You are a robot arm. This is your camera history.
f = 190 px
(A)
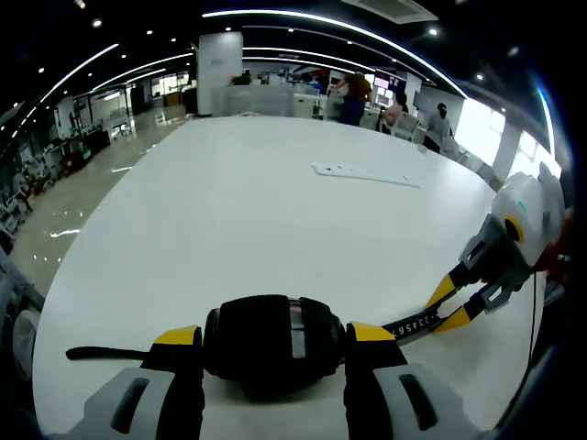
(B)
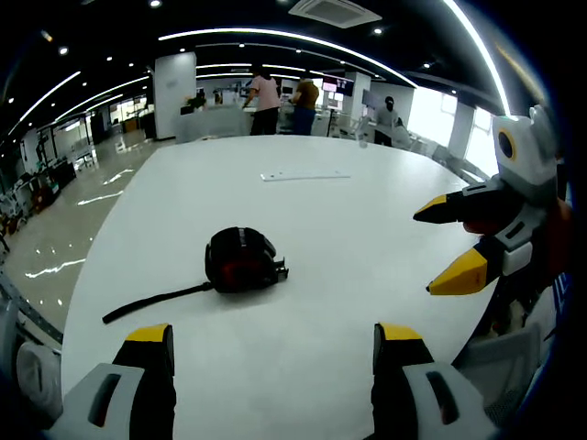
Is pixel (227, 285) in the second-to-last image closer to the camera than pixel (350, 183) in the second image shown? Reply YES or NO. YES
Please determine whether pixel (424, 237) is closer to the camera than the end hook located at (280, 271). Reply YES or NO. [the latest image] NO
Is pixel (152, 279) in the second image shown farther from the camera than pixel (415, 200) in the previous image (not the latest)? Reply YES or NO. NO
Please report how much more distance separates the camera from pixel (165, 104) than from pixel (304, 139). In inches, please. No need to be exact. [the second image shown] 110 inches
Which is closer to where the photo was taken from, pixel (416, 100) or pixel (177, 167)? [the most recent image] pixel (177, 167)
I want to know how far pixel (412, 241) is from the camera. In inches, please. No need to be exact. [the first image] 10 inches
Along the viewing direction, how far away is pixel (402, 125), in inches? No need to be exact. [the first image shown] 89 inches
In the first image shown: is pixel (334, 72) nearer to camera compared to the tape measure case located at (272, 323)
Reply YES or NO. NO
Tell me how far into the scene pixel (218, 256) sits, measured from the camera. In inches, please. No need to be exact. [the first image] 8 inches
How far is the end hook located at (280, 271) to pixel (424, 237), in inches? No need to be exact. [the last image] 14 inches
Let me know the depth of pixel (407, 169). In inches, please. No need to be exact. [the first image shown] 19 inches
